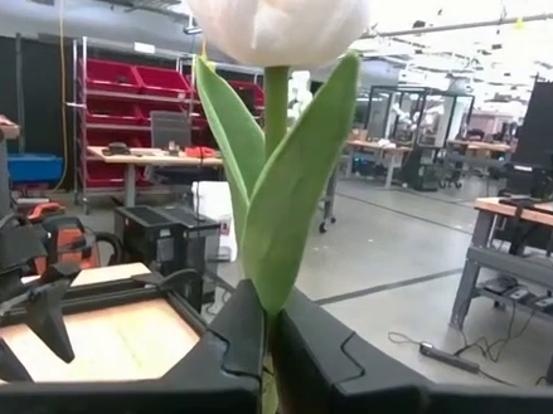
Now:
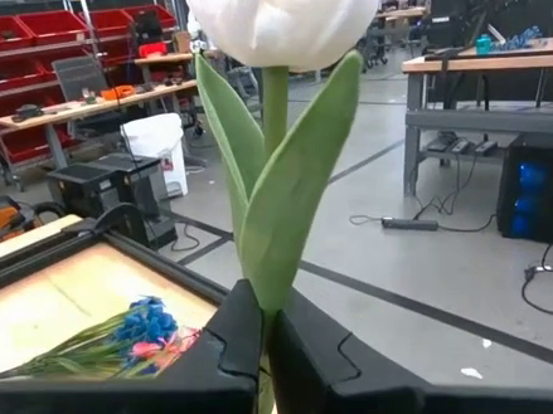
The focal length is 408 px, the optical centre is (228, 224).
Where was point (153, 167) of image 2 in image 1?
[212, 230]
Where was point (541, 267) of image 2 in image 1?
out of view
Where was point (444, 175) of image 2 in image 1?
[496, 318]
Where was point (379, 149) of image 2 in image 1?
[433, 271]
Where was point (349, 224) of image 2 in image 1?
[386, 340]
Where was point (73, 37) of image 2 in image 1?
[175, 94]
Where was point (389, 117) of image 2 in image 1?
[451, 242]
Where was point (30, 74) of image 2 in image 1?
[129, 116]
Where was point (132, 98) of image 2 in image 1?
[211, 161]
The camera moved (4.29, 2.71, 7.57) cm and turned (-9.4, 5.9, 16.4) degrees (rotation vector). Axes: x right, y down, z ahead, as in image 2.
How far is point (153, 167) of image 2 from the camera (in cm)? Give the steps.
In image 1: (212, 230)
Lens distortion: small
With the camera's turn undone = (212, 230) rotated by (9.4, -5.9, -16.4) degrees = (162, 174)
Parallax in x = 162 - 153 = 9 px, too small to triangulate
Depth: about 244.8 cm
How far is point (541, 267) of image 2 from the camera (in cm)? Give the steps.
In image 1: out of view, so can't triangulate
Depth: about 188.7 cm
